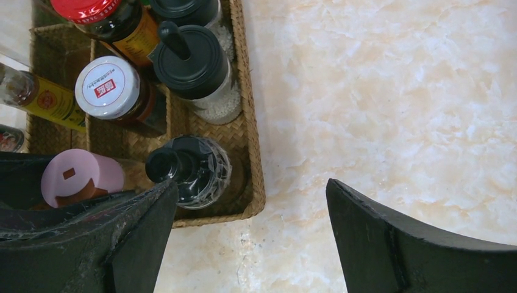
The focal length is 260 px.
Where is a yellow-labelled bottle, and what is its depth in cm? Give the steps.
Pixel: (29, 93)
Endpoints: (36, 114), (48, 81)
Size in pixels = √((48 − 36)² + (114 − 81)²) = 35 px
Real size ≈ 3.6 cm
Distance = focal length × real size ÷ size in pixels = 260 × 3.6 ÷ 35 = 26.7 cm
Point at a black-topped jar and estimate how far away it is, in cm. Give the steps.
Pixel: (192, 68)
Endpoints: (174, 94), (221, 47)
Size in pixels = √((221 − 174)² + (94 − 47)²) = 66 px
Real size ≈ 5.7 cm
Distance = focal length × real size ÷ size in pixels = 260 × 5.7 ÷ 66 = 22.5 cm
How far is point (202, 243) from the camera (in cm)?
30.4
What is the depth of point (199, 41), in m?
0.23
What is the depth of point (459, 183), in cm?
28.1
